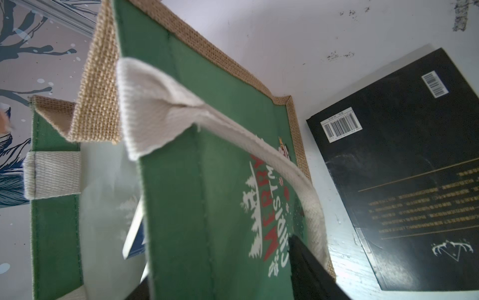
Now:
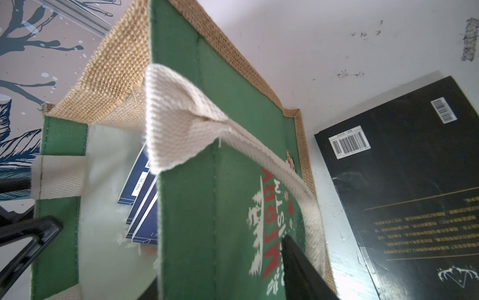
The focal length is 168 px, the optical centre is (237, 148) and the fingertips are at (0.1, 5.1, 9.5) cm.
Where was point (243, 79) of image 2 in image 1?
[223, 71]
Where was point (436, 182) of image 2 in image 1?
[429, 158]
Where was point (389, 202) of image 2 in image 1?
[383, 182]
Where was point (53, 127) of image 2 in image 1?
[44, 121]
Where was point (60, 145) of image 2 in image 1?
[53, 140]
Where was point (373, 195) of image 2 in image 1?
[366, 176]
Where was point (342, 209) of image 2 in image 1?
[337, 193]
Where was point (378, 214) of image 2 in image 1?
[372, 194]
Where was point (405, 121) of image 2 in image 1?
[396, 98]
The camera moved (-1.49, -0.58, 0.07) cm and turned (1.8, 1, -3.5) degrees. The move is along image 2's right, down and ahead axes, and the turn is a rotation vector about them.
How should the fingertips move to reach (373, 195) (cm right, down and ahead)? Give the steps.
Match in image 1: (366, 176)
Lens distortion: small
Corrected for the turn = (366, 176) rotated by (-1.8, -1, 3.5) degrees = (360, 189)
Shift in x = 360 - 373 = -13 px
Pixels from centre = 360 - 237 = 123 px
Depth = (focal length * move right - pixels from centre * move ahead) / shift = (168 * (-1.49) - 123 * 0.07) / (-13) = (-250.32 - 8.61) / (-13) = -258.93 / (-13) = 19.9 cm
Right of the camera ~ 16.1 cm
Down from the camera ~ 5.3 cm
Offset = (right, down, depth) - fingertips = (16.1, 5.3, 19.9) - (0.1, 5.1, 9.5) = (16.0, 0.2, 10.4) cm
Would closing now pinch that exact spot? no
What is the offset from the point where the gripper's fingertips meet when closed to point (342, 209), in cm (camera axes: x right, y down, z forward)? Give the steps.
Match in image 1: (337, 193)
Lens distortion: small
Corrected for the turn = (337, 193) rotated by (-1.8, -1, 3.5) degrees = (331, 204)
Shift in x = 331 - 342 = -11 px
Pixels from centre = 331 - 237 = 94 px
Depth = (focal length * move right - pixels from centre * move ahead) / shift = (168 * (-1.49) - 94 * 0.07) / (-11) = (-250.32 - 6.58) / (-11) = -256.9 / (-11) = 23.4 cm
Right of the camera ~ 14.6 cm
Down from the camera ~ 8.0 cm
Offset = (right, down, depth) - fingertips = (14.6, 8.0, 23.4) - (0.1, 5.1, 9.5) = (14.5, 2.9, 13.9) cm
Would closing now pinch that exact spot? no
